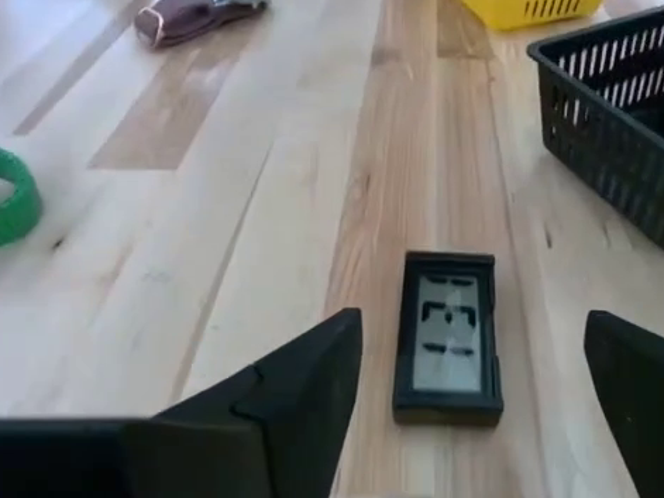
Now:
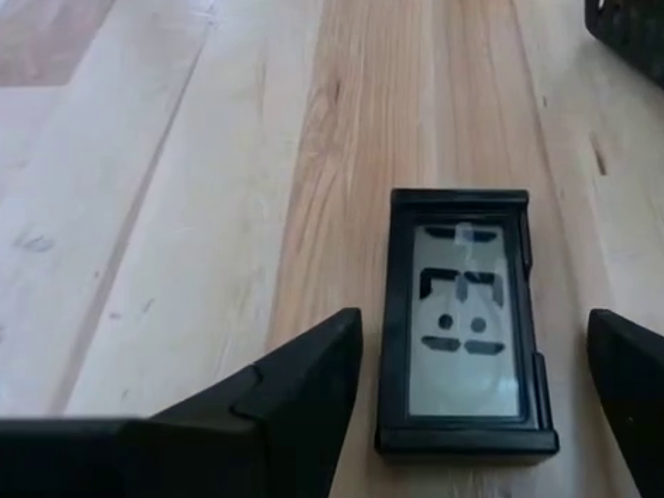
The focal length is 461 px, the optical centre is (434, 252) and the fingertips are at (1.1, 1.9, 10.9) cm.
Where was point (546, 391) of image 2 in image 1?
[498, 378]
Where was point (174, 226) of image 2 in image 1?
[254, 269]
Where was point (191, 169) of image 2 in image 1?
[265, 232]
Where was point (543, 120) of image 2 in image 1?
[511, 210]
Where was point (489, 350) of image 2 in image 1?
[465, 353]
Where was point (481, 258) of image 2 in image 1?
[462, 297]
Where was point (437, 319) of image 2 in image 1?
[433, 333]
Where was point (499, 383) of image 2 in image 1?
[470, 372]
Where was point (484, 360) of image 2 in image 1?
[461, 359]
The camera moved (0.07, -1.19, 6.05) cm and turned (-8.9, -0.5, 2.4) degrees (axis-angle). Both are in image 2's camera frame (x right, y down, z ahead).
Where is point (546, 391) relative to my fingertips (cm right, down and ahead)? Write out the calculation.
Match in image 1: (498, 378)
Lens distortion: small
With the camera's turn undone = (498, 378) rotated by (8.9, 0.5, -2.4) degrees = (504, 301)
Parallax in y = 301 - 391 = -90 px
Pixels from centre = 301 - 252 = 49 px
Depth = (focal length * move down - pixels from centre * move ahead) / parallax = (461 * (-1.19) - 49 * 6.05) / (-90) = (-548.59 - 296.45) / (-90) = -845.04 / (-90) = 9.4 cm
Right of the camera = (x - centre x) * depth / focal length = (546 - 434) * 9.4 / 461 = 2.3 cm
Down from the camera = (y - centre y) * depth / focal length = (391 - 252) * 9.4 / 461 = 2.8 cm
From the fingertips = (right, down, depth) - fingertips = (2.3, 2.8, 9.4) - (1.1, 1.9, 10.9) = (1.2, 0.9, -1.5) cm
Between the fingers? yes
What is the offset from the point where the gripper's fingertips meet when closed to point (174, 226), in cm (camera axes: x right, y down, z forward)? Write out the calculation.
Match in image 1: (254, 269)
Lens distortion: small
With the camera's turn undone = (254, 269) rotated by (8.9, 0.5, -2.4) degrees = (257, 205)
Parallax in x = 257 - 174 = 83 px
Pixels from centre = 257 - 434 = -177 px
Depth = (focal length * move right - pixels from centre * move ahead) / parallax = (461 * 0.07 - (-177) * 6.05) / 83 = (32.27 - (-1070.85)) / 83 = 1103.12 / 83 = 13.3 cm
Right of the camera = (x - centre x) * depth / focal length = (174 - 434) * 13.3 / 461 = -7.5 cm
Down from the camera = (y - centre y) * depth / focal length = (226 - 252) * 13.3 / 461 = -0.8 cm
From the fingertips = (right, down, depth) - fingertips = (-7.5, -0.8, 13.3) - (1.1, 1.9, 10.9) = (-8.6, -2.7, 2.4) cm
Between the fingers? no
